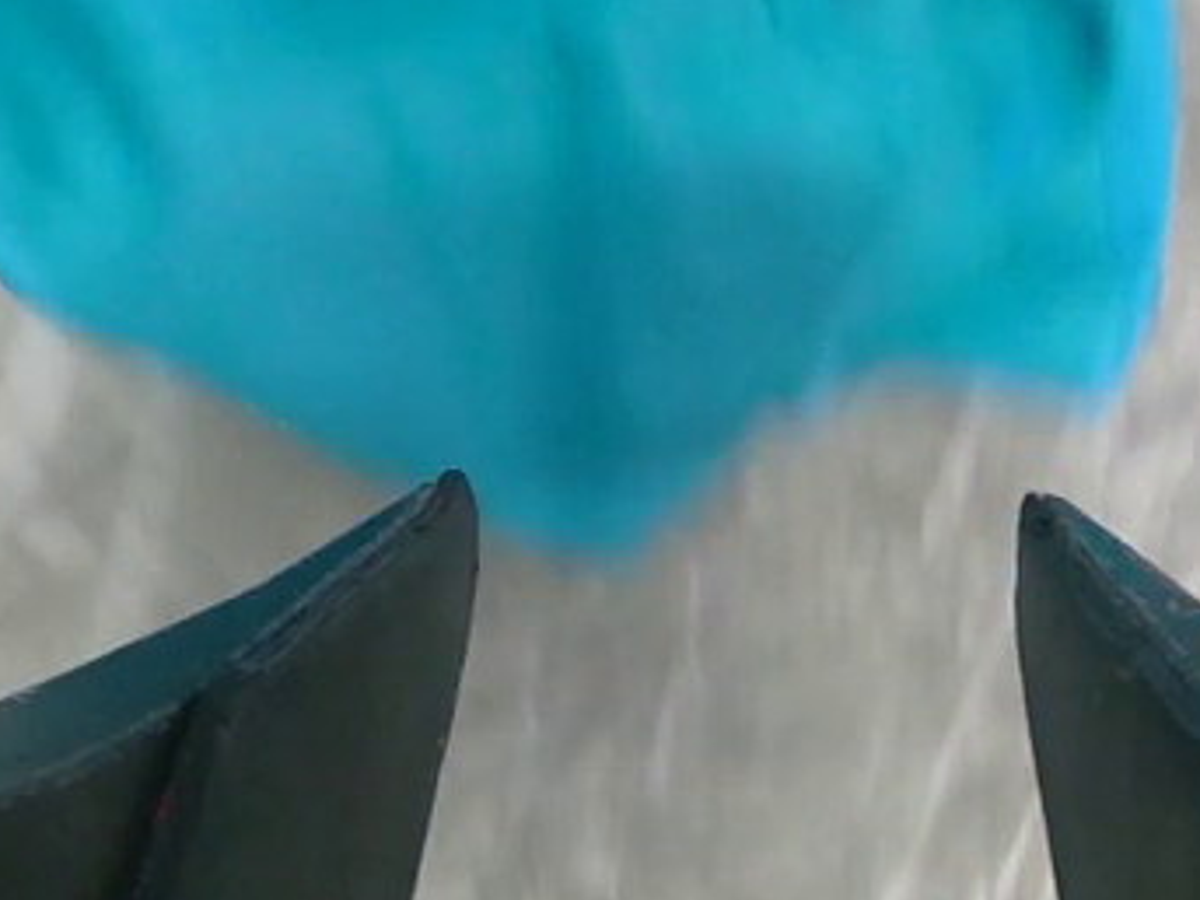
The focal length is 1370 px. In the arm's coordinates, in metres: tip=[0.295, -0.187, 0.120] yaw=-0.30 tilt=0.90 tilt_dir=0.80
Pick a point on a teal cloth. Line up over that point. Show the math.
Teal cloth: at (558, 12)
Going straight down, the gripper lands at: (482, 403)
Error right in the picture: about 0.011 m
Error up in the picture: about 0.065 m
Picture right, in the arm's axes = (cos(yaw), sin(yaw)) = (cos(-0.30), sin(-0.30)) = (0.955, -0.296)
Picture up, in the arm's axes = (-sin(yaw), cos(yaw)) = (0.296, 0.955)
Move = error right * picture right + error up * picture up = 0.011 * (0.955, -0.296) + 0.065 * (0.296, 0.955) = (0.030, 0.059) m
Target = tip + move = (0.295, -0.187) + (0.030, 0.059) = (0.325, -0.128) m
Distance to move = sqrt(0.030^2 + 0.059^2) = 0.066 m
Lined up before the move (within 0.02 m)? 0.066 >= 0.02, so no
